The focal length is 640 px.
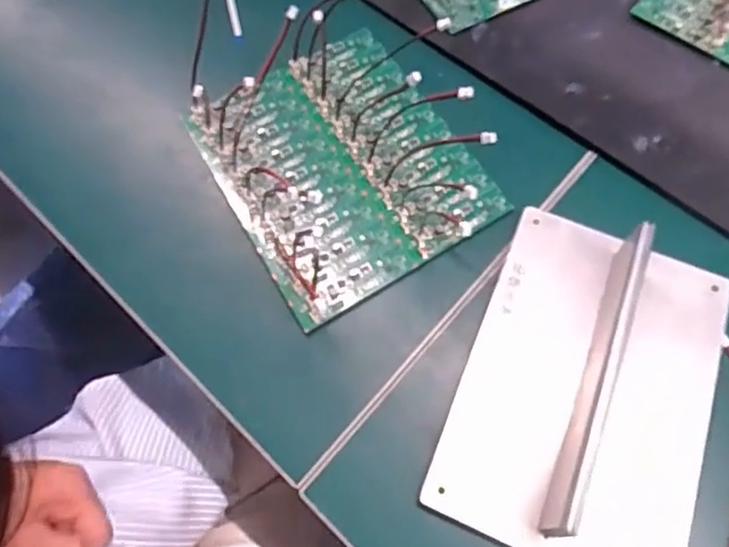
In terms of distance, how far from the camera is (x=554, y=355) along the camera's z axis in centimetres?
40.4

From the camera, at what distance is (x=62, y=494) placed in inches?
15.55

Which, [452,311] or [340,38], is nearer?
[452,311]

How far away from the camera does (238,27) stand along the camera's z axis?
0.501 m

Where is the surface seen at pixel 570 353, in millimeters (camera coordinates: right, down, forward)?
(129, 47, 402)

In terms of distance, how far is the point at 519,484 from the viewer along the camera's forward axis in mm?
385

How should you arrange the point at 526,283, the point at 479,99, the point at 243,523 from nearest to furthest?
the point at 526,283 → the point at 479,99 → the point at 243,523

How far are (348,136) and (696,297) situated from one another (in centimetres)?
25.8

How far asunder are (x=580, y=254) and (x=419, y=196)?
11.4 cm

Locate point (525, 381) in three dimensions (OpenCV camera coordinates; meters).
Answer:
(0.100, 0.064, 0.402)

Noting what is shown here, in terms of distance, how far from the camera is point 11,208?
2.590 feet

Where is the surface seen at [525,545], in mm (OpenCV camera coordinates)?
(89, 145, 372)

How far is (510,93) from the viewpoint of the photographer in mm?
462

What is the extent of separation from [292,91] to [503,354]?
24.8 cm

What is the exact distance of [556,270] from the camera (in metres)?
0.417

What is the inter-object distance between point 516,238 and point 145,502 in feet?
1.037

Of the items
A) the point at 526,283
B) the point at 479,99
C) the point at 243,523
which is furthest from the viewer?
the point at 243,523

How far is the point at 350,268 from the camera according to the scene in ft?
1.406

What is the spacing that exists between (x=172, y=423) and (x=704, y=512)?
1.216ft

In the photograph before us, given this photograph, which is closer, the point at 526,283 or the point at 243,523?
the point at 526,283

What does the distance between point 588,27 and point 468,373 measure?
29.7 centimetres

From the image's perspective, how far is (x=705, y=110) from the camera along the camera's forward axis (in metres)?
0.457
